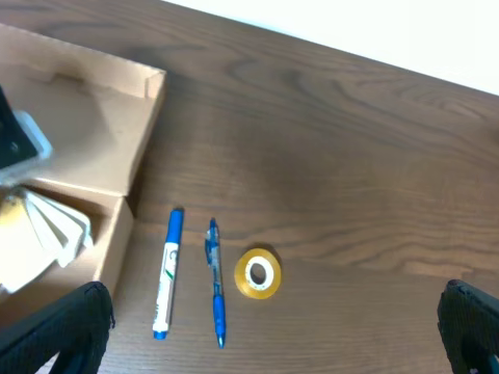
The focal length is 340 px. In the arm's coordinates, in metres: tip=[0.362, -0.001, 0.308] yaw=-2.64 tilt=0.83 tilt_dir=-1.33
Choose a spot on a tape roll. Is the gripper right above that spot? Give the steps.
Tape roll: pixel (258, 290)
Going straight down, the gripper lands at: (199, 312)
Offset right in the picture ≈ 0.064 m
Offset up in the picture ≈ 0.024 m
Picture right, in the arm's axes = (cos(yaw), sin(yaw)) = (cos(-2.64), sin(-2.64)) = (-0.877, -0.481)
Picture up, in the arm's axes = (-sin(yaw), cos(yaw)) = (0.481, -0.877)
Move = offset right * picture right + offset up * picture up = 0.064 * (-0.877, -0.481) + 0.024 * (0.481, -0.877) = (-0.045, -0.052) m
New position = tip + move = (0.362, -0.001) + (-0.045, -0.052) = (0.317, -0.053) m
Distance to move = sqrt((-0.045)^2 + (-0.052)^2) = 0.069 m
Lined up (within 0.02 m)? 0.069 >= 0.02, so no
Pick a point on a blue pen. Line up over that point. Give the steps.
Blue pen: pixel (175, 230)
Going straight down, the gripper lands at: (199, 312)
Offset right in the picture ≈ -0.036 m
Offset up in the picture ≈ 0.089 m
Picture right, in the arm's axes = (cos(yaw), sin(yaw)) = (cos(-2.64), sin(-2.64)) = (-0.877, -0.481)
Picture up, in the arm's axes = (-sin(yaw), cos(yaw)) = (0.481, -0.877)
Move = offset right * picture right + offset up * picture up = -0.036 * (-0.877, -0.481) + 0.089 * (0.481, -0.877) = (0.074, -0.061) m
New position = tip + move = (0.362, -0.001) + (0.074, -0.061) = (0.436, -0.062) m
Distance to move = sqrt(0.074^2 + (-0.061)^2) = 0.096 m
Lined up before moving (within 0.02 m)? 0.096 >= 0.02, so no
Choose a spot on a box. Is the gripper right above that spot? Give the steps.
Box: pixel (84, 121)
Going straight down, the gripper lands at: (199, 312)
Offset right in the picture ≈ -0.136 m
Offset up in the picture ≈ 0.182 m
Picture right, in the arm's axes = (cos(yaw), sin(yaw)) = (cos(-2.64), sin(-2.64)) = (-0.877, -0.481)
Picture up, in the arm's axes = (-sin(yaw), cos(yaw)) = (0.481, -0.877)
Move = offset right * picture right + offset up * picture up = -0.136 * (-0.877, -0.481) + 0.182 * (0.481, -0.877) = (0.207, -0.094) m
New position = tip + move = (0.362, -0.001) + (0.207, -0.094) = (0.569, -0.095) m
Distance to move = sqrt(0.207^2 + (-0.094)^2) = 0.227 m
Lined up (within 0.02 m)? 0.227 >= 0.02, so no
